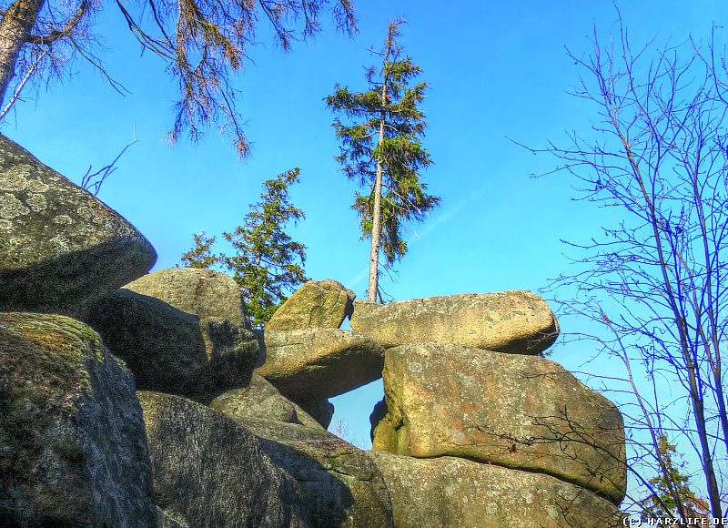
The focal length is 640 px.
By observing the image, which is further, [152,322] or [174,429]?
[152,322]

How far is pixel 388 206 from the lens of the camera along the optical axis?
73.0 feet

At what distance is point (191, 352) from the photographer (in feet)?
24.9

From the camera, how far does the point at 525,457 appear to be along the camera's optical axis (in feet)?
30.7

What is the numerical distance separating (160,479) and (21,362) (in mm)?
2154

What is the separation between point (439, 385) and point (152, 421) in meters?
6.39

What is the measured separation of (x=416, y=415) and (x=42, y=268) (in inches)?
252

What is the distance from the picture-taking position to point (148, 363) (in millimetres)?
7195

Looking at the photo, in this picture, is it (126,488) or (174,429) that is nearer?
(126,488)

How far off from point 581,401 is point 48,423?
946 cm

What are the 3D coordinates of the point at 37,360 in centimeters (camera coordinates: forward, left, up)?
(223, 114, -34)

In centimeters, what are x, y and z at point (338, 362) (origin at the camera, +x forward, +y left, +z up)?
(1151, 45, -178)

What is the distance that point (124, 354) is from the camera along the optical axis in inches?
275

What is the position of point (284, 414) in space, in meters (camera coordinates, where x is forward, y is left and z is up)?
(9.24, 1.15, -2.18)

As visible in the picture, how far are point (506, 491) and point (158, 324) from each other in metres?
5.28

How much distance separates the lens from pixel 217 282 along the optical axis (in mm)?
10570

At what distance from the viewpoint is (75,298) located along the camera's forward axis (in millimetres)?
5102

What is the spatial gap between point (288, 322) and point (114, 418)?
1040cm

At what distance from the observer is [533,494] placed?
29.3 feet

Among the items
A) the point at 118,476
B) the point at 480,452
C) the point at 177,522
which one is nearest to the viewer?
the point at 118,476

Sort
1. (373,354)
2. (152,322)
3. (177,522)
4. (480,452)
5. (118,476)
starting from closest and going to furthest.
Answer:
(118,476)
(177,522)
(152,322)
(480,452)
(373,354)

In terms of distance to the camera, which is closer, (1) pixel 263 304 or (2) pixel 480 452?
(2) pixel 480 452

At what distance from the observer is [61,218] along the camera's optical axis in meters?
4.79
